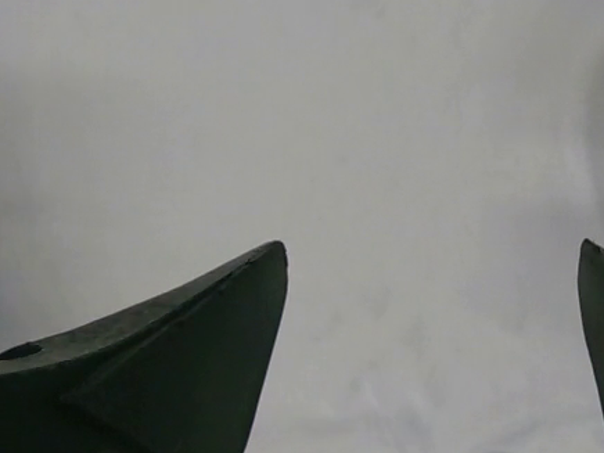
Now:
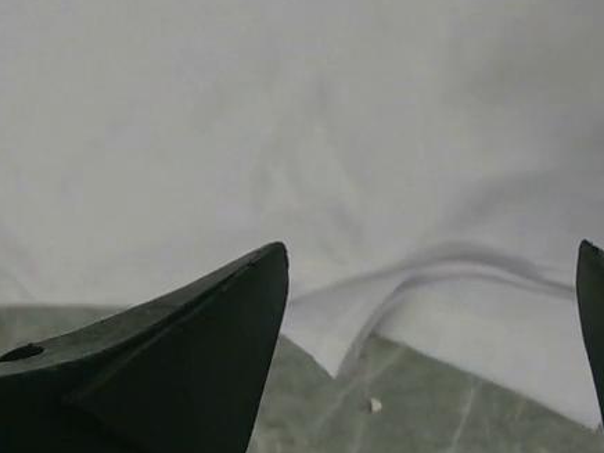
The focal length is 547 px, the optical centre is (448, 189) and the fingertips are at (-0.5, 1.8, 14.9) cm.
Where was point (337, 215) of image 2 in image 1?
[410, 421]
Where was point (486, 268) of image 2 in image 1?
out of view
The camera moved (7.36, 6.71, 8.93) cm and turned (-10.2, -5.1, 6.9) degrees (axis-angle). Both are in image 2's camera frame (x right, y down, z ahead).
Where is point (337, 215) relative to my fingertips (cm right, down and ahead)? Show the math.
Same point in image 1: (410, 421)
Lens distortion: small
With the camera's turn undone = (410, 421) rotated by (10.2, 5.1, -6.9) degrees = (480, 313)
Shift in x = 480 - 337 = 143 px
Pixels from centre = 480 - 448 = 32 px
Depth = (focal length × move right - pixels from centre × move ahead) / shift = (547 × 7.36 - 32 × 8.93) / 143 = (4025.92 - 285.76) / 143 = 3740.16 / 143 = 26.2 cm
Right of the camera = (x - centre x) × depth / focal length = (337 - 448) × 26.2 / 547 = -5.3 cm
Down from the camera = (y - centre y) × depth / focal length = (215 - 189) × 26.2 / 547 = 1.2 cm
Offset = (right, down, depth) - fingertips = (-5.3, 1.2, 26.2) - (-0.5, 1.8, 14.9) = (-4.8, -0.6, 11.3) cm
Between the fingers? no
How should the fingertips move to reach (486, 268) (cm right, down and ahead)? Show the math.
Same point in image 1: out of view, so can't triangulate
Depth by eye ≈ 24.5 cm
Right of the camera = (x - centre x) × depth / focal length = (486 - 448) × 24.5 / 547 = 1.7 cm
Down from the camera = (y - centre y) × depth / focal length = (268 - 189) × 24.5 / 547 = 3.5 cm
Offset = (right, down, depth) - fingertips = (1.7, 3.5, 24.5) - (-0.5, 1.8, 14.9) = (2.2, 1.7, 9.6) cm
Between the fingers? no
